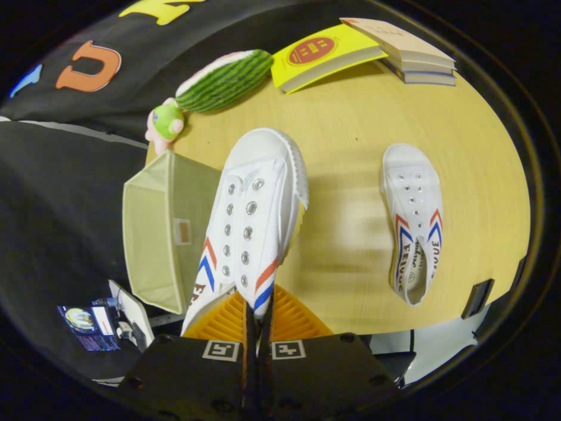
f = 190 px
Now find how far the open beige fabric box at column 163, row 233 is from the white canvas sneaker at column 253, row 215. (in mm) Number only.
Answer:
394
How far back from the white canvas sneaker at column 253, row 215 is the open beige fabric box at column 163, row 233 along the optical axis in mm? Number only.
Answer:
285
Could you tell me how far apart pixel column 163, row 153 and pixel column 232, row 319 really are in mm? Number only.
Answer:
290
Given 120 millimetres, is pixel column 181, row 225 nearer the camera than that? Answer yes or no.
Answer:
No.
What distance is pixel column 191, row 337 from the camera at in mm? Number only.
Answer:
65
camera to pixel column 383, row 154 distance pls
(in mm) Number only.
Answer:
273
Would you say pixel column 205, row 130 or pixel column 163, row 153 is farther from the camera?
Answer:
pixel column 205, row 130
